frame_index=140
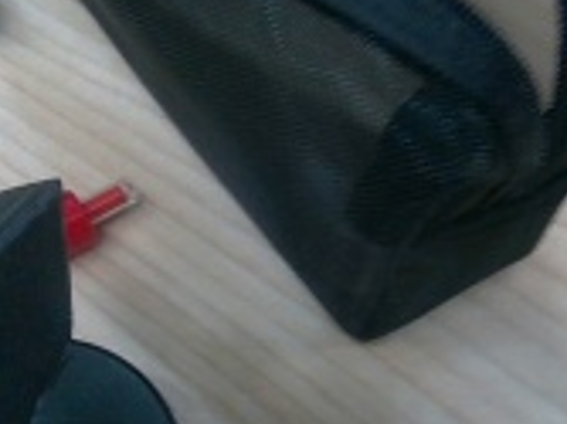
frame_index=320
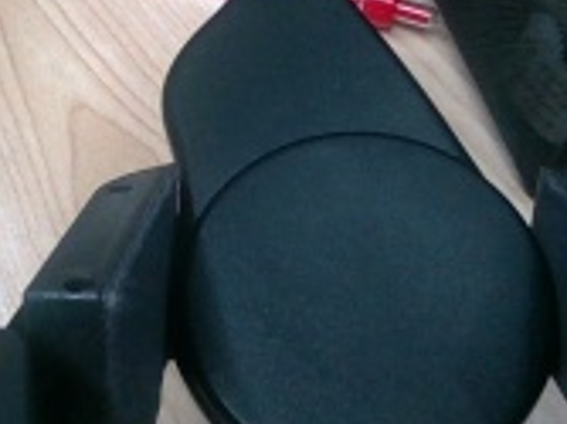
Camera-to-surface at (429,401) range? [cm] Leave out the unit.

8.2

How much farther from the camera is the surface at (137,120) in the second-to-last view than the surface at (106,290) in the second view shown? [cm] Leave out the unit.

9.7

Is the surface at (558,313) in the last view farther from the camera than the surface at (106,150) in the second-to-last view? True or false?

false

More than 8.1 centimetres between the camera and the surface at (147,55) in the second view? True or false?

true

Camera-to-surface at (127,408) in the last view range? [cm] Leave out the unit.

7.5

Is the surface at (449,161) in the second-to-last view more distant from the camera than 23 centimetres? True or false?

false

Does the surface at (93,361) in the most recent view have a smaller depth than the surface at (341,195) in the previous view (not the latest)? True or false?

true

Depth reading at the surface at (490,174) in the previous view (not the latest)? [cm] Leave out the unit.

9.9

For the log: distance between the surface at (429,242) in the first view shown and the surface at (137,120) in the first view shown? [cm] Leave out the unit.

8.0

